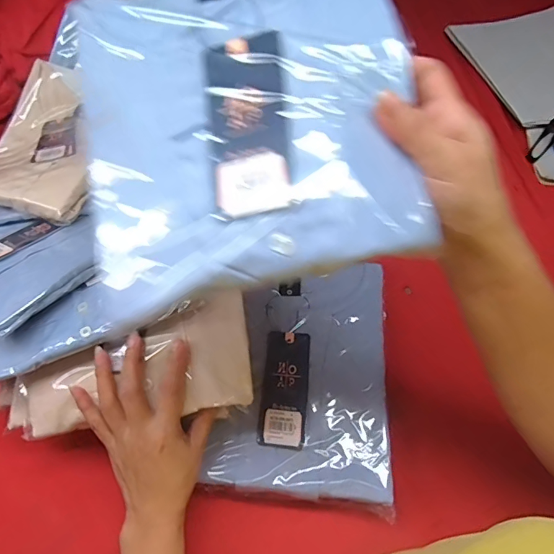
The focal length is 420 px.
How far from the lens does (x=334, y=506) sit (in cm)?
39.5

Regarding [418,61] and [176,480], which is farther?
[176,480]

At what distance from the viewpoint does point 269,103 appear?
24.1 cm

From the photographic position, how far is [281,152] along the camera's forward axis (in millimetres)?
230

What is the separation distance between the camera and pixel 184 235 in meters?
0.23

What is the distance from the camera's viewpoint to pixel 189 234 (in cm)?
23.3

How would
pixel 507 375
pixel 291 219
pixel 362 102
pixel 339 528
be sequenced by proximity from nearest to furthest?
1. pixel 291 219
2. pixel 362 102
3. pixel 507 375
4. pixel 339 528

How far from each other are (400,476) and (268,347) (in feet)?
0.57

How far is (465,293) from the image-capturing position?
0.30m

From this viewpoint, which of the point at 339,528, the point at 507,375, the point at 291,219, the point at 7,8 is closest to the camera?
the point at 291,219

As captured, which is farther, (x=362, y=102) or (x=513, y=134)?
(x=513, y=134)

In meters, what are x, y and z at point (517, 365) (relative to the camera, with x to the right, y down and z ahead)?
(0.167, 0.062, 0.309)

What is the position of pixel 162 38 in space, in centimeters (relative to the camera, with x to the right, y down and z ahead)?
(-7.8, -16.3, 27.7)

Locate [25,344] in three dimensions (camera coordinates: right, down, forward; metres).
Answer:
(-0.228, 0.061, 0.365)

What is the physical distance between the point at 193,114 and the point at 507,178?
50.7 centimetres

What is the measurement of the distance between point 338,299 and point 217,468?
22.4 cm

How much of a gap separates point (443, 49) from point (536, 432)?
0.65 meters

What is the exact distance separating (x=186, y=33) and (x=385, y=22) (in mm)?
126

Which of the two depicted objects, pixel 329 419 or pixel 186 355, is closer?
pixel 186 355

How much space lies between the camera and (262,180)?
23.0cm

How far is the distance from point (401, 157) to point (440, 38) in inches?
24.92

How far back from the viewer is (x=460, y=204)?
0.816 feet

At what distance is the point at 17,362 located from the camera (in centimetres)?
35.1
